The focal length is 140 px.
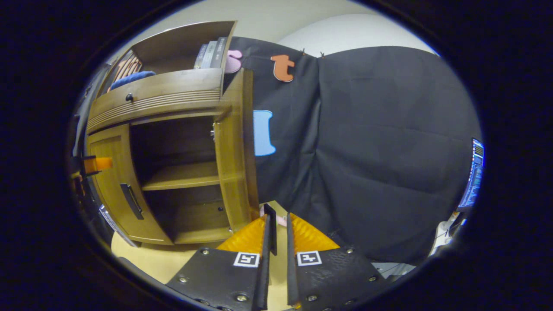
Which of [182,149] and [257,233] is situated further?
[182,149]

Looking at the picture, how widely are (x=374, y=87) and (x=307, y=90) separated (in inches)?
18.55

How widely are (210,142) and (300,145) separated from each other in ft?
1.896

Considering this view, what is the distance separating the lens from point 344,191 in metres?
0.799

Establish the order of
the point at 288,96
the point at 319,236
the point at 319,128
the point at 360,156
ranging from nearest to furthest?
1. the point at 319,236
2. the point at 360,156
3. the point at 288,96
4. the point at 319,128

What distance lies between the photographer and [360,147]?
2.294ft

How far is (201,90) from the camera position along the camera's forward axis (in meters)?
0.275

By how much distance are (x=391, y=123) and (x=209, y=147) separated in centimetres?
95.3

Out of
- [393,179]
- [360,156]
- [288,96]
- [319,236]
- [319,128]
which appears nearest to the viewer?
[319,236]

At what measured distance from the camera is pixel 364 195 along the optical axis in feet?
2.228

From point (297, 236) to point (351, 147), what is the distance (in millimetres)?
799

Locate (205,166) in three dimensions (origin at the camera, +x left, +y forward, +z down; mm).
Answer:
(298, 525, 36)

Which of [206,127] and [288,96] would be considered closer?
[206,127]

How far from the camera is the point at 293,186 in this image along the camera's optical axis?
3.247 feet

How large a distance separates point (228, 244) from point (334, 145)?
89.5 cm

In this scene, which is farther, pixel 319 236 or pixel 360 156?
pixel 360 156

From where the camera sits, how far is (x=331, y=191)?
902mm

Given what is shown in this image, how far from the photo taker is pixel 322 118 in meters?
0.921

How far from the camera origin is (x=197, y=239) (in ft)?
1.274

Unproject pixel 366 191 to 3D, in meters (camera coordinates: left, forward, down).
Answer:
(-0.525, 0.671, 0.217)

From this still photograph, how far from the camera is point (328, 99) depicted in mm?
851

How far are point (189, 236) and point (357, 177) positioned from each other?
932mm

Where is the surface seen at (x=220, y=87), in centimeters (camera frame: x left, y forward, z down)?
(14.9, 29.6, -21.2)
